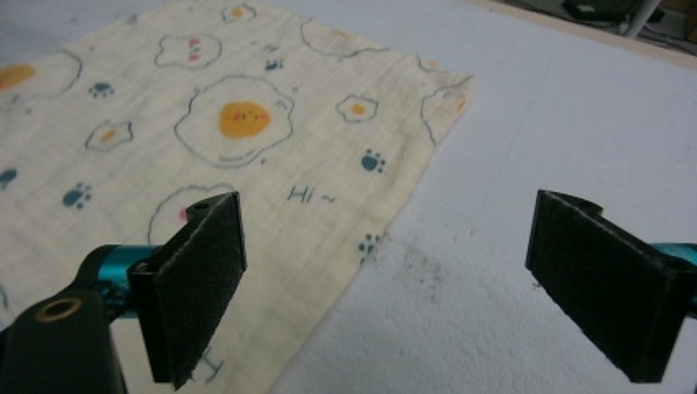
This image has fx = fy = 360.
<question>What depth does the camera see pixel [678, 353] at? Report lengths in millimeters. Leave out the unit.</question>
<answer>149</answer>
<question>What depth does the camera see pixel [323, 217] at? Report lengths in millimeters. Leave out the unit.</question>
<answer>185</answer>
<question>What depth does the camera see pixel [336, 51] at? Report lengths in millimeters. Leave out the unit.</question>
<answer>286</answer>
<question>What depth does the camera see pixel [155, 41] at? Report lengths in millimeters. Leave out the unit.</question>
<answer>289</answer>
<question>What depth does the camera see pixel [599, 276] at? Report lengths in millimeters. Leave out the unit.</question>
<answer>75</answer>
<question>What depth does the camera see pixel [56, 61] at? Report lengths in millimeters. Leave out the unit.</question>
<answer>267</answer>
